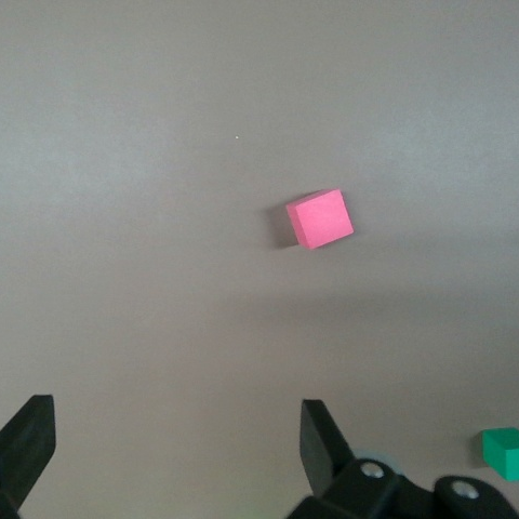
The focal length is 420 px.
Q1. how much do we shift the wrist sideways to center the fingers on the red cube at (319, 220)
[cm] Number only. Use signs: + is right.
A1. 15.5

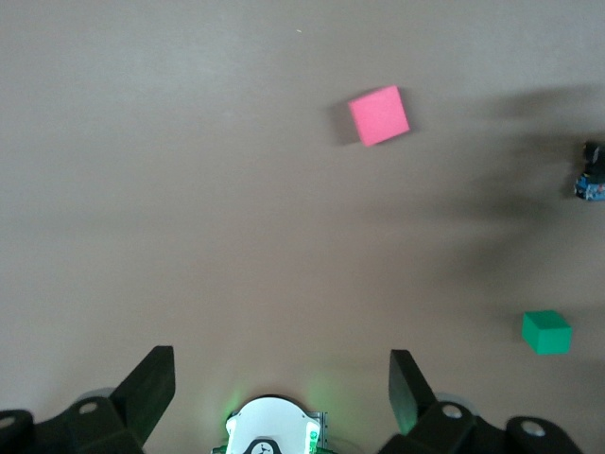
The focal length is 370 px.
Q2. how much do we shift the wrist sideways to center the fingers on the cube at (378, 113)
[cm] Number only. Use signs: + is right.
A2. 10.3

